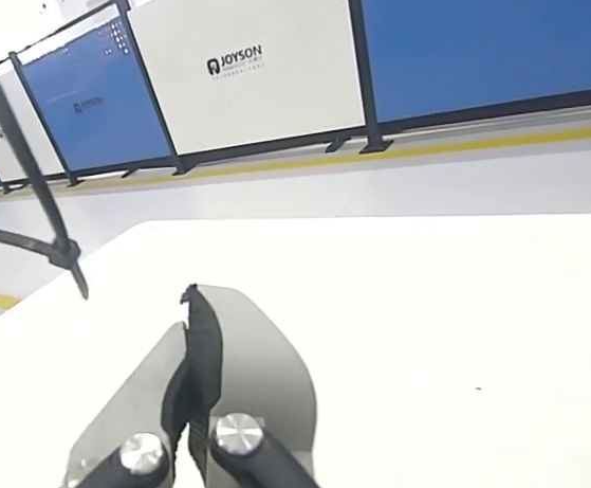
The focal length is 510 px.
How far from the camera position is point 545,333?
333 millimetres

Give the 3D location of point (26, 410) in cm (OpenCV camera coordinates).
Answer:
(-23.3, 14.4, 36.5)

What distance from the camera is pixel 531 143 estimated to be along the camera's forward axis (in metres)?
2.138

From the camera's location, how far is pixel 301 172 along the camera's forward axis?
2.585 metres

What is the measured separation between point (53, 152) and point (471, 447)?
4.347 m

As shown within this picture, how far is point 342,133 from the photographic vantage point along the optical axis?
8.906 ft

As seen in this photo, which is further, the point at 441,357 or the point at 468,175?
the point at 468,175

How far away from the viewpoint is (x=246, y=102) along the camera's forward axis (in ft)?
9.419

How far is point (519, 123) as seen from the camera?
2.329 metres

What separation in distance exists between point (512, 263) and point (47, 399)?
0.395 meters

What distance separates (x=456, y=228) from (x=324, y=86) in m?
2.287

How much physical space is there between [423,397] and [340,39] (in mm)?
2410

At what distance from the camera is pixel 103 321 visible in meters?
0.477

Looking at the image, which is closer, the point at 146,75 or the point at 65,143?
the point at 146,75

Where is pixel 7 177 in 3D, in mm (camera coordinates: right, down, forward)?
(-2747, -658, 4306)

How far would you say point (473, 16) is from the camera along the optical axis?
222.1 cm

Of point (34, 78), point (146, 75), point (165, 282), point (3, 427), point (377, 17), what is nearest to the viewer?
point (3, 427)

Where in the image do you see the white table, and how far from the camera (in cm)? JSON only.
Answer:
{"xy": [518, 390], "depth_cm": 29.6}
